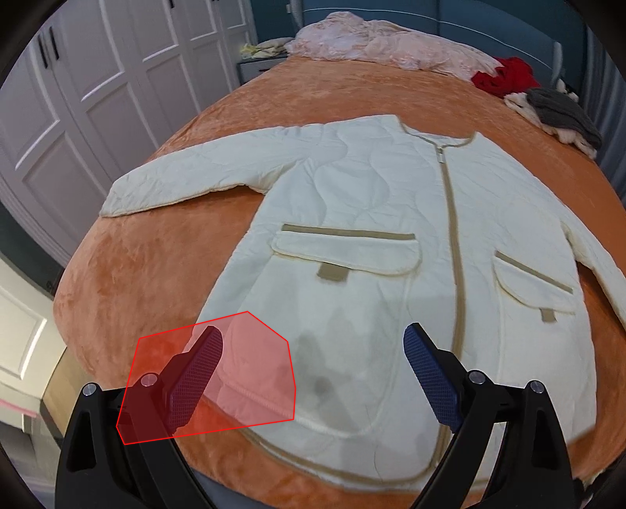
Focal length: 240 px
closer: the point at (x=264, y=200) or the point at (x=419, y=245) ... The point at (x=419, y=245)
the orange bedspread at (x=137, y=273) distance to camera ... 28.4 cm
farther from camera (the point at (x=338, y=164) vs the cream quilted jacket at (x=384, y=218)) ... The point at (x=338, y=164)
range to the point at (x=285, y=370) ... 18.9 cm
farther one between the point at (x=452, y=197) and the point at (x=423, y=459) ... The point at (x=452, y=197)
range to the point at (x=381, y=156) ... 35.1 cm
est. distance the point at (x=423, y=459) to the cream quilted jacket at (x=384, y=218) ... 26.0 cm
